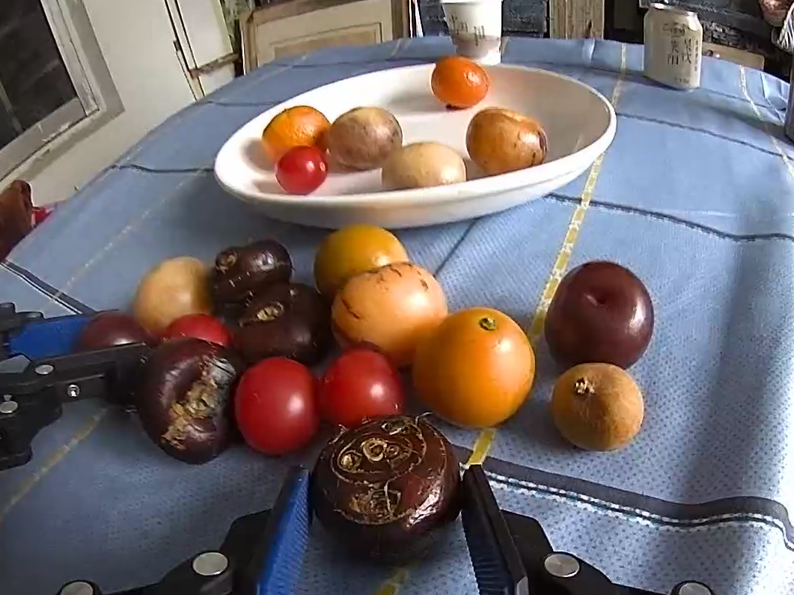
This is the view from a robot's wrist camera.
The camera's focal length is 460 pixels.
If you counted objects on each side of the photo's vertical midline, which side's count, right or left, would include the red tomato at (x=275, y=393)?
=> left
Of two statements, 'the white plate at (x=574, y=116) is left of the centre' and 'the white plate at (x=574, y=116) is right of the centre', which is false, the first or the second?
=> the first
